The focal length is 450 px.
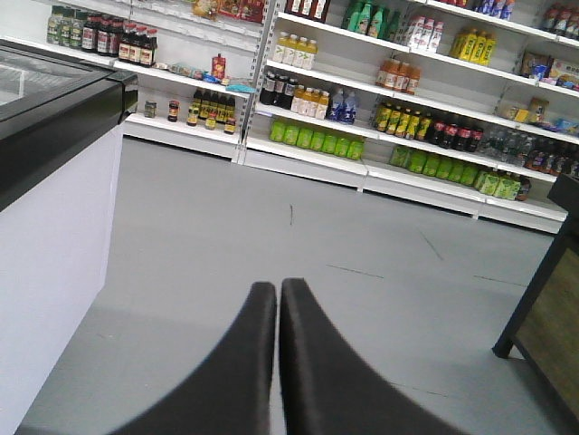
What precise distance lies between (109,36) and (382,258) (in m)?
2.193

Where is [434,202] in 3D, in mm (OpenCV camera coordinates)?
(1132, 25, 3271)

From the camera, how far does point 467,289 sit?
88.01 inches

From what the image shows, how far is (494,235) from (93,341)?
268.4cm

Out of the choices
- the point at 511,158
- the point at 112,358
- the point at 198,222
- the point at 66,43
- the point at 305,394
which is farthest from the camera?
the point at 511,158

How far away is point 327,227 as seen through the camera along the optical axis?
98.23 inches

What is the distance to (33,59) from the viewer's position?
0.821 meters

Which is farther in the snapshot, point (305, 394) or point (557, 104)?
point (557, 104)

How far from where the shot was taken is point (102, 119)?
0.749 metres

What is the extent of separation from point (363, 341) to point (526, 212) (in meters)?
2.269

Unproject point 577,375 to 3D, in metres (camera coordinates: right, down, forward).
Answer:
(0.934, 0.552, 1.407)

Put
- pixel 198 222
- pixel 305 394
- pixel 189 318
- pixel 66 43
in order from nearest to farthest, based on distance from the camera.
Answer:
pixel 305 394 < pixel 189 318 < pixel 198 222 < pixel 66 43

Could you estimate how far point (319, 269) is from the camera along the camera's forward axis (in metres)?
2.043

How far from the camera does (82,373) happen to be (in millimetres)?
1212

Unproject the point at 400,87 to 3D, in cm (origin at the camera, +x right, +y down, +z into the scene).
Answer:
(84.5, -78.0, 313.6)

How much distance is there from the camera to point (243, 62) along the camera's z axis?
324.0 cm

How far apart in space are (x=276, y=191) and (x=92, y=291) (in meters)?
1.878

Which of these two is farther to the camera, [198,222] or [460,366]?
[198,222]

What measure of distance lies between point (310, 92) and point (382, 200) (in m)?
0.900

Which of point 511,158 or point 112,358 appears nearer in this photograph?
point 112,358

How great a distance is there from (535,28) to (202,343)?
10.431 feet

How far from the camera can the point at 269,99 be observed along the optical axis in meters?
3.137

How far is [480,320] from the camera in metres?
2.000
